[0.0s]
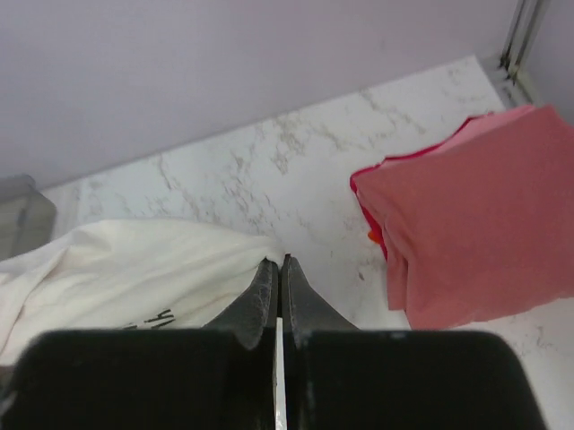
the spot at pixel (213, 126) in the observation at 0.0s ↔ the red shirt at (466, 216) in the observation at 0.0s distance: 48 centimetres
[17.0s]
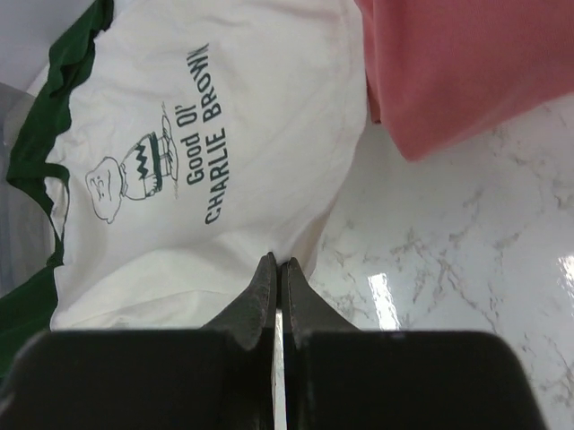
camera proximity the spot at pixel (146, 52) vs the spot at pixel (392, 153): the spot at pixel (392, 153)
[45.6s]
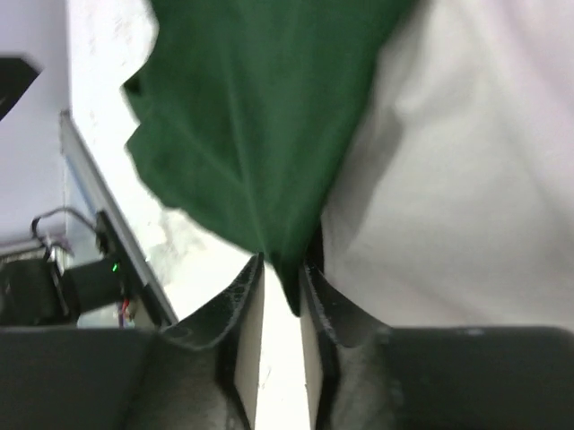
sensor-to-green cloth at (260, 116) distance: 17 centimetres
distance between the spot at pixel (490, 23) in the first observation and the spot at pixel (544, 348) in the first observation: 49 centimetres
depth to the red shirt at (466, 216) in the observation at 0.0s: 39 centimetres
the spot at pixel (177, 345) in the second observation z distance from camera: 3 centimetres
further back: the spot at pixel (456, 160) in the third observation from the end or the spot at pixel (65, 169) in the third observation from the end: the spot at pixel (65, 169) in the third observation from the end
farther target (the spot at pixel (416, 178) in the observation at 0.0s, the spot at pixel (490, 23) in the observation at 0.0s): the spot at pixel (490, 23) in the observation at 0.0s
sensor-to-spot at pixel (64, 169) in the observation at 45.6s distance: 65 centimetres
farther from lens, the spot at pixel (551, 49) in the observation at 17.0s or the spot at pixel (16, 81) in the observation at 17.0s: the spot at pixel (16, 81) in the observation at 17.0s
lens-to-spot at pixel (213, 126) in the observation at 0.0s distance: 68 centimetres
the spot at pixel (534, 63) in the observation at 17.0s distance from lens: 14 centimetres
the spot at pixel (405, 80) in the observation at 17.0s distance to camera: 17 centimetres
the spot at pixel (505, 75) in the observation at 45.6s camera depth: 11 centimetres
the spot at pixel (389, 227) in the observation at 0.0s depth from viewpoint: 41 centimetres
